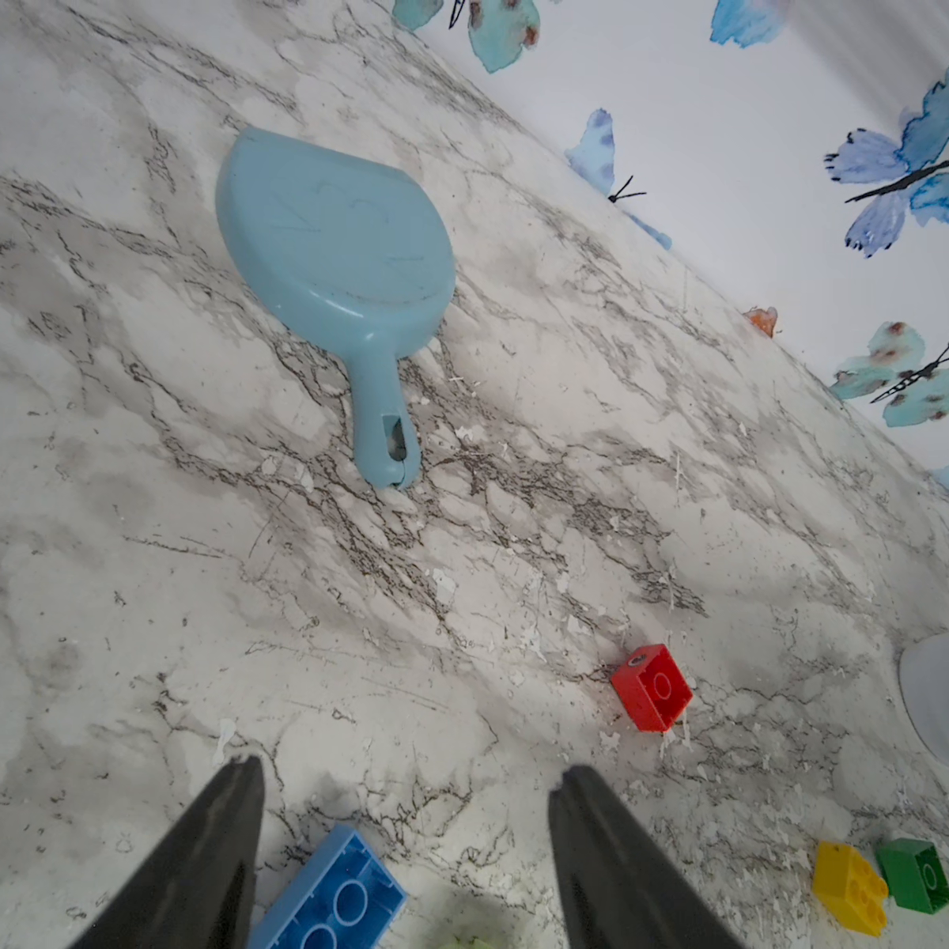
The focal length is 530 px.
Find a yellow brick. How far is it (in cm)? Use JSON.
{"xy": [851, 891], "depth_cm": 30.8}
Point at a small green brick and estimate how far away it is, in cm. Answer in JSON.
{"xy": [909, 858], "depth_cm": 33.9}
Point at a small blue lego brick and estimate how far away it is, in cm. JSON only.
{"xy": [340, 904], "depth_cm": 19.7}
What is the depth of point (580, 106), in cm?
43.4
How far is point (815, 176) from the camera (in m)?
0.423
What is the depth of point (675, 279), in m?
0.488
